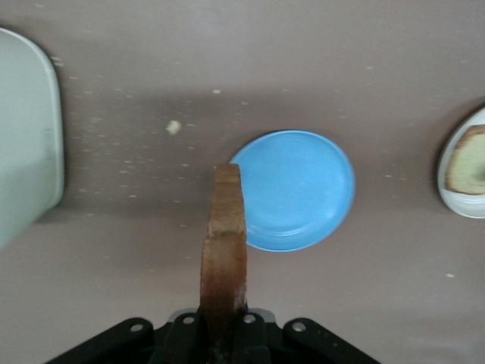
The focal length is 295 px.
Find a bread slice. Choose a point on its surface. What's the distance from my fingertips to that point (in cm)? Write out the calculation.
Where the fingertips would meet: pixel (226, 296), depth ≈ 16.4 cm
Bread slice: pixel (225, 250), depth ≈ 11.6 cm
Ahead = object depth - fingertip depth = 11.6 - 16.4 = -4.8 cm
Right of the fingertips ≈ 0.3 cm
Down from the fingertips ≈ -3.7 cm
Total distance = √(ahead² + right² + down²) = √((-4.8)² + 0.3² + (-3.7)²) = 6.1 cm
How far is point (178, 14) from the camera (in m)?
0.343
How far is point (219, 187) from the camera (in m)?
0.160
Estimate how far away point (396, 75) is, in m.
0.394
